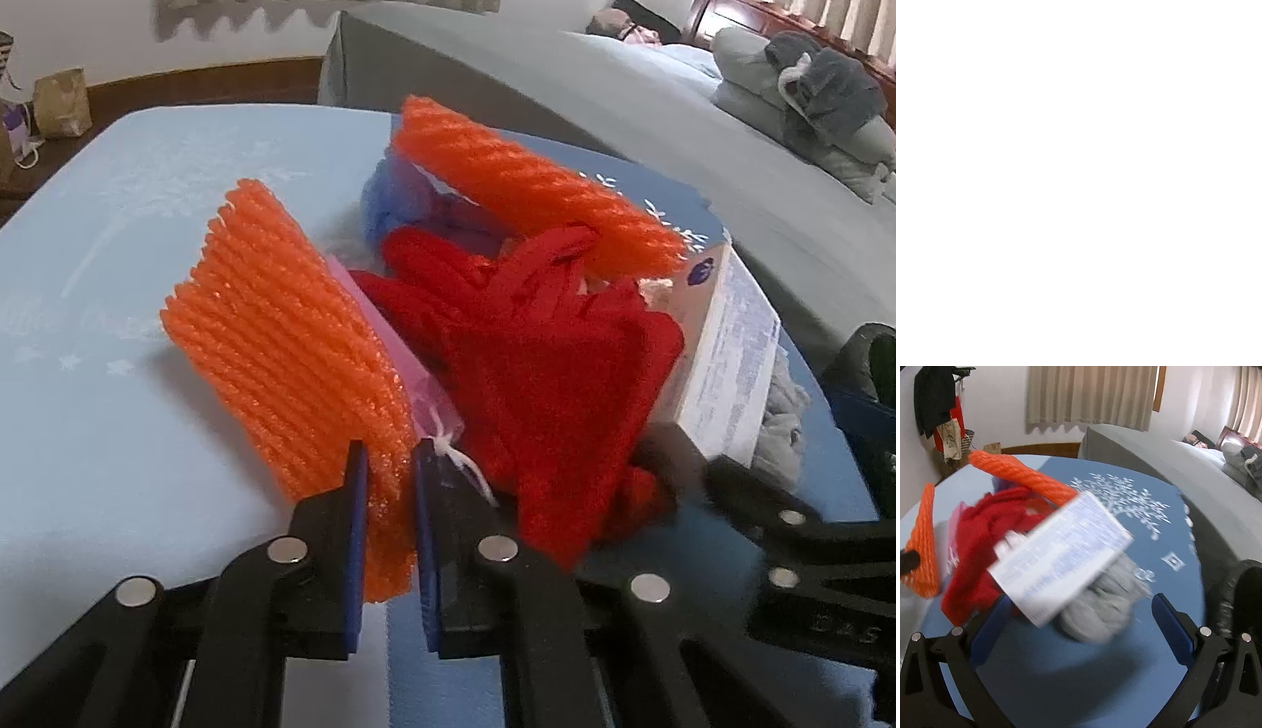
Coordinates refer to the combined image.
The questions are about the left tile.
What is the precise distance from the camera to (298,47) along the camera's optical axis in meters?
1.70

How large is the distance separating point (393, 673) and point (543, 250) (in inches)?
6.26

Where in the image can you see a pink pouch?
(390, 343)

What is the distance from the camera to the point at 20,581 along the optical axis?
0.357 ft

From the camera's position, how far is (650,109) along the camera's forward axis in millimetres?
910

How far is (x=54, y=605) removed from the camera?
0.11m

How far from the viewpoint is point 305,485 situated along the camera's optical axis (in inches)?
5.02

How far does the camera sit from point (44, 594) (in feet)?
0.36

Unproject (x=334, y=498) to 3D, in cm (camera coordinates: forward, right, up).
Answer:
(9.6, -2.3, -2.8)

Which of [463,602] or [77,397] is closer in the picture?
[463,602]

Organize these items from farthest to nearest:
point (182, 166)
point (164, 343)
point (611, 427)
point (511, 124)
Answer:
1. point (511, 124)
2. point (182, 166)
3. point (164, 343)
4. point (611, 427)

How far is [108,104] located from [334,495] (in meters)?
2.10

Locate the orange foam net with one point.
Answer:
(293, 343)

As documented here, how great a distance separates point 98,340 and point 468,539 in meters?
0.20

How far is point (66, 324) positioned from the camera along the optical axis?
18.7cm

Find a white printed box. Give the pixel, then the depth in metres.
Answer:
(725, 360), 0.173 metres

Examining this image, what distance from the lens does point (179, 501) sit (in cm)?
15.1

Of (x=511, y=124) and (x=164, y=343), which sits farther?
(x=511, y=124)

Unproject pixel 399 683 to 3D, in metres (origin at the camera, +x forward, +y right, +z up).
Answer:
(0.129, -0.012, -0.099)

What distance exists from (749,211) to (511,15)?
216.8 cm
